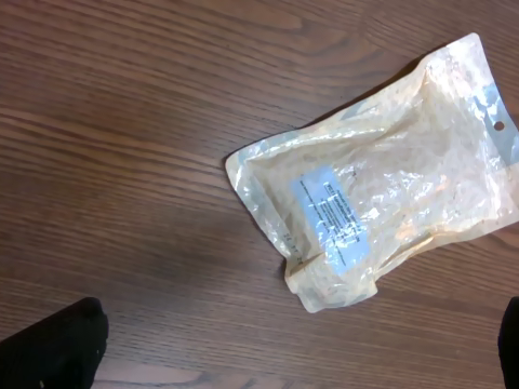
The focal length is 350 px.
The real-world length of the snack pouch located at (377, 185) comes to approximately 8.7 inches.
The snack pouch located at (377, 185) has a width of 5.1 inches.
